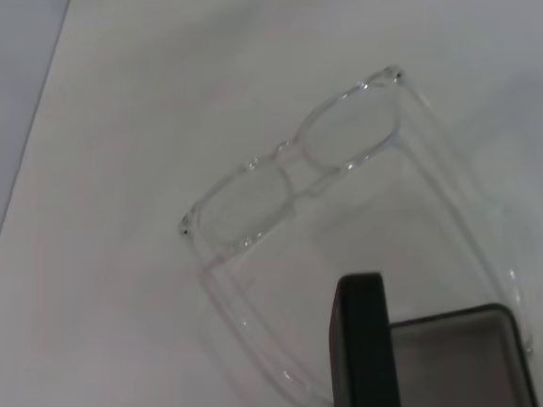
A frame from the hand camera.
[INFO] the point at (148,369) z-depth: 37 centimeters
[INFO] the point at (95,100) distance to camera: 52 centimeters
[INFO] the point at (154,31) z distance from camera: 54 centimeters
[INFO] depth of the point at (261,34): 47 centimeters
